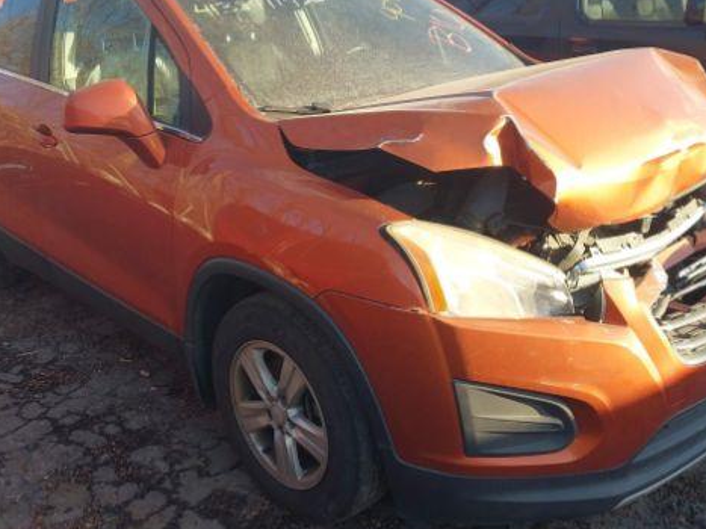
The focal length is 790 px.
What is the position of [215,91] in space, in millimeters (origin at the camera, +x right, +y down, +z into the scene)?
(-461, -580, 2622)

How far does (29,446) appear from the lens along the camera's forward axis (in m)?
3.01

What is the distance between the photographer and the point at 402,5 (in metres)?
3.46

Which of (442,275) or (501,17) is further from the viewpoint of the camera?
(501,17)

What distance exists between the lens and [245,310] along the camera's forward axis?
2462mm

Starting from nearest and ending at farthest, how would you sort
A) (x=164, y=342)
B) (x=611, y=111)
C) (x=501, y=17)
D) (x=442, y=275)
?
(x=442, y=275) < (x=611, y=111) < (x=164, y=342) < (x=501, y=17)

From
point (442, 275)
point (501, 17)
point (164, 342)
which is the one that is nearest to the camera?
point (442, 275)

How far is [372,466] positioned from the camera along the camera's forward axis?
2276mm

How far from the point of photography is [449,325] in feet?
6.39

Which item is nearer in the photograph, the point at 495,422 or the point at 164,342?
the point at 495,422

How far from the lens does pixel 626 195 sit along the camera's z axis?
2168 mm

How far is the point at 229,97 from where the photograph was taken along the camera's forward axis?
259 cm

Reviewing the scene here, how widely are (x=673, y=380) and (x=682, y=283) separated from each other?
1.28 feet

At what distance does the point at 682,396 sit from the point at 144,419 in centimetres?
204

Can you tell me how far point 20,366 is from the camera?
3674 millimetres

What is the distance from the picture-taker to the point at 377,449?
2.23 meters

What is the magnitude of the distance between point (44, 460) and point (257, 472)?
34.1 inches

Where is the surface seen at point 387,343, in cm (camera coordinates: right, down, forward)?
(9, 20, 203)

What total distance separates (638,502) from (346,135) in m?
1.53

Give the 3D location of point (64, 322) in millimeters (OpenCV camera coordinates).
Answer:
(-1528, 308, 4143)

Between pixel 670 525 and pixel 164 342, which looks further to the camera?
pixel 164 342

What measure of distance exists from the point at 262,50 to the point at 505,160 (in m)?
1.18

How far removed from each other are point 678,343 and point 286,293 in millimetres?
1081
